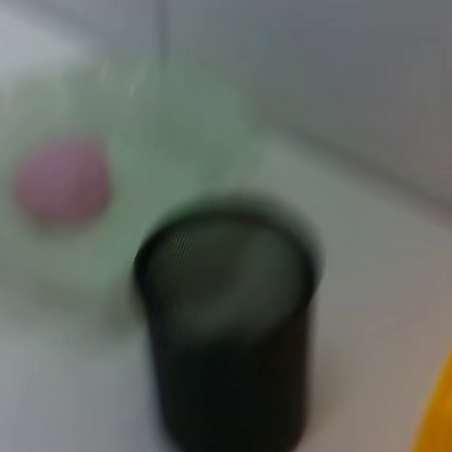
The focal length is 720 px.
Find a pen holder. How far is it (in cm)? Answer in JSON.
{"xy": [231, 347], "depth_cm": 29.0}
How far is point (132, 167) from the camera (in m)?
0.513
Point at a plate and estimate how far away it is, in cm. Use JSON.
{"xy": [188, 120], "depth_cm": 51.7}
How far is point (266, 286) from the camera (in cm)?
33.9
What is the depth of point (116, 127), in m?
0.529
